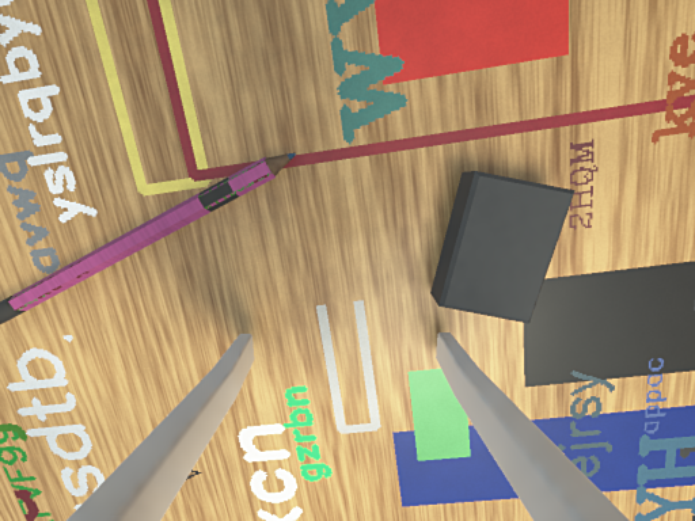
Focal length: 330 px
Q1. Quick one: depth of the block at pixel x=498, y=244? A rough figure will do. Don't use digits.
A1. eleven centimetres

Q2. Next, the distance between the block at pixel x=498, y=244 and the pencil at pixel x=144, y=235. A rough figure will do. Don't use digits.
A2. twelve centimetres

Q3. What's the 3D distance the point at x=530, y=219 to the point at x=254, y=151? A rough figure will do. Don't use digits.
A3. nine centimetres

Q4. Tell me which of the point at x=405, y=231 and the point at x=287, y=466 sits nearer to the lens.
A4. the point at x=405, y=231

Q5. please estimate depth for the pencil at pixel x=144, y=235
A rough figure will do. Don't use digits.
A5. twelve centimetres

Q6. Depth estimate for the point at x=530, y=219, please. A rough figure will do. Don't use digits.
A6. ten centimetres

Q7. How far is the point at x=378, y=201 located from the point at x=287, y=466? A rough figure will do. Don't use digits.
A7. twelve centimetres

